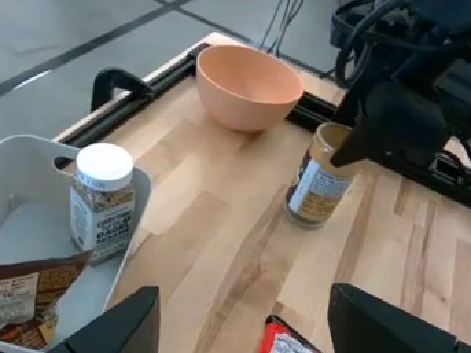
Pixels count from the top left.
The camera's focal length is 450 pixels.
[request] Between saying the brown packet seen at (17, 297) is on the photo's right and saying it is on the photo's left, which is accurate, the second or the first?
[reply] The second
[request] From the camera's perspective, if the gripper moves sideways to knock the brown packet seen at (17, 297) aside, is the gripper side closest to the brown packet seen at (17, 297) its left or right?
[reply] Left
